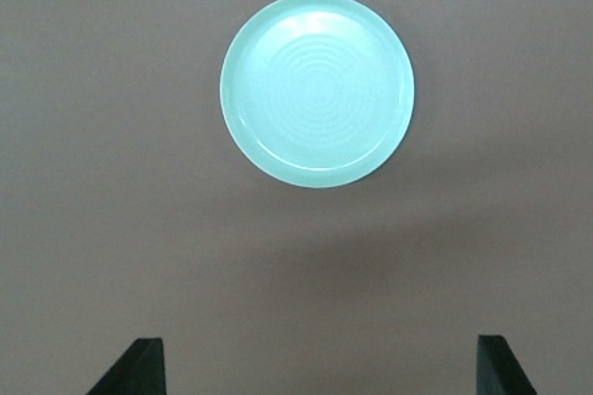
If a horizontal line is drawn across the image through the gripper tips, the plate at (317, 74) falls above it.
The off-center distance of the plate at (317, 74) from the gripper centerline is 2.5 centimeters left.
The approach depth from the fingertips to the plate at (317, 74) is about 35.8 centimeters.
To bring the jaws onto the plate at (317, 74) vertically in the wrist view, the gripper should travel 10.2 centimeters up.
